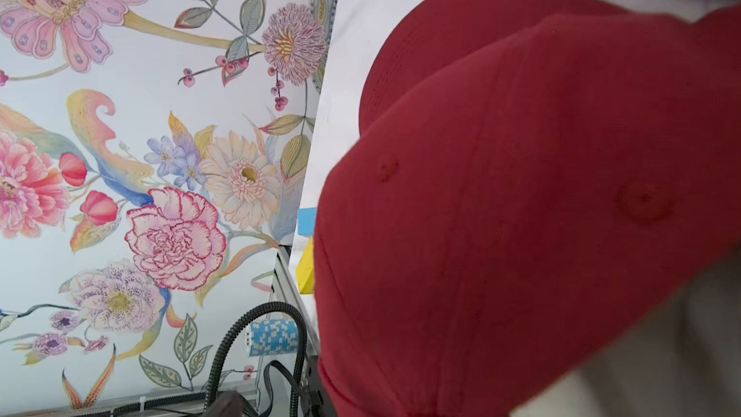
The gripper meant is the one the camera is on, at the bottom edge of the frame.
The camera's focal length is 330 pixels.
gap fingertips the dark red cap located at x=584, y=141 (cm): 8.6
